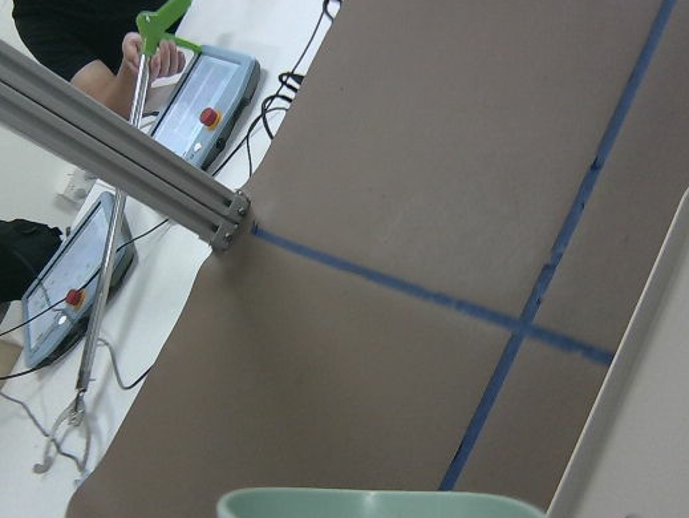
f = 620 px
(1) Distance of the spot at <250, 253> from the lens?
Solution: 68.8 cm.
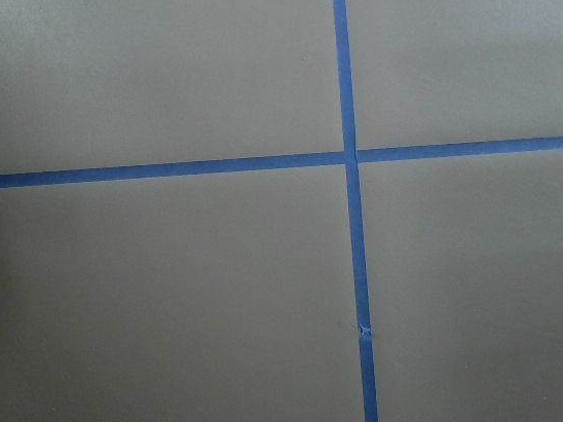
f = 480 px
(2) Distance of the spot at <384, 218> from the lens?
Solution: 36.7 cm.
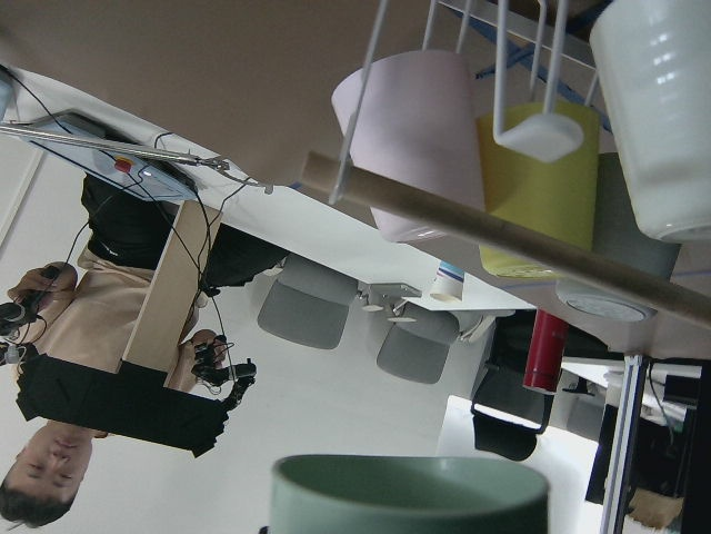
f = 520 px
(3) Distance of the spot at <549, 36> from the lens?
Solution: 32.7 cm.
